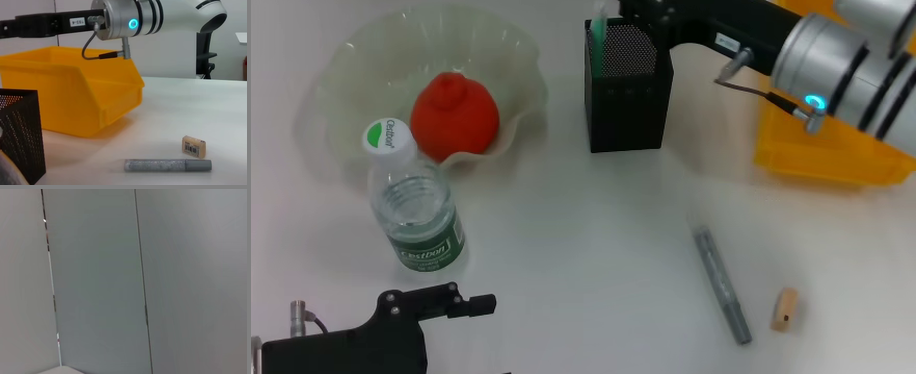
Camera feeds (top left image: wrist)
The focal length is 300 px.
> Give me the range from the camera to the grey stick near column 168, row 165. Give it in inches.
Close to 15.2 in.
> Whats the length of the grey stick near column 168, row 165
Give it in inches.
close to 4.3 in
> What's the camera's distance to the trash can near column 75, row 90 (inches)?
Depth: 17.9 in.
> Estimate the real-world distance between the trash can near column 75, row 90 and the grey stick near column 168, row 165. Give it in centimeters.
About 17.6 cm.
